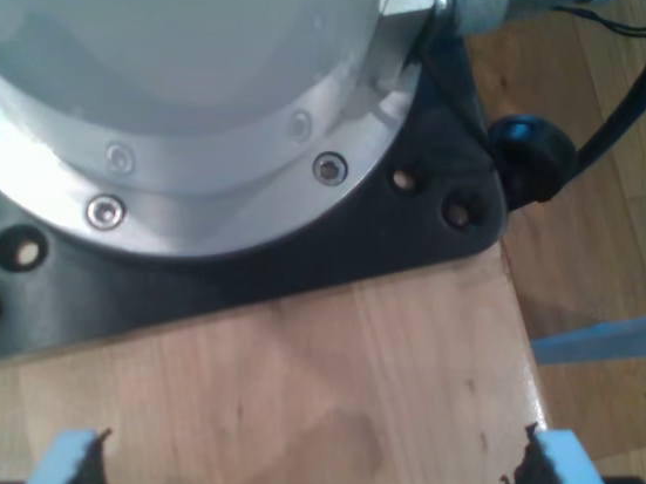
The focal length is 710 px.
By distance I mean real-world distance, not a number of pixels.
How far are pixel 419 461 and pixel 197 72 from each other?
0.128 meters

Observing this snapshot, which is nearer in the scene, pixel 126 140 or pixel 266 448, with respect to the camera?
pixel 126 140

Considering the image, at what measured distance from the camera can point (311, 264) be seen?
171 mm

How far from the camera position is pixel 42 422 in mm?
174

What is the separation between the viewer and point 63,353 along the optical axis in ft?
0.583

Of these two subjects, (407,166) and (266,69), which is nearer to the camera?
(266,69)

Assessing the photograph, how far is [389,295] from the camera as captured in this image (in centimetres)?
18.9

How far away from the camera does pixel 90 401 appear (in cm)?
17.6

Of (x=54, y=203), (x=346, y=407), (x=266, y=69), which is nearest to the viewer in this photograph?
(x=266, y=69)

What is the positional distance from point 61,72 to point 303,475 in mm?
123

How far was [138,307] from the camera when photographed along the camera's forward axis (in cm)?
17.8

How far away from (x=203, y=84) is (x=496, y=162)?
0.118m

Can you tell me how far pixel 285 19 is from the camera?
0.081 m

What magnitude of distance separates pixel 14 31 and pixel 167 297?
0.350ft

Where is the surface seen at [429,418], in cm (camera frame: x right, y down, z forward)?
(2.8, 4.6, 18.4)

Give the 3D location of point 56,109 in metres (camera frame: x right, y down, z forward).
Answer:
(-0.037, -0.018, 0.101)

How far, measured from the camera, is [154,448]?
0.577 ft

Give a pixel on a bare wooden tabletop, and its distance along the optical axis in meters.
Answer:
(340, 373), 0.184 meters
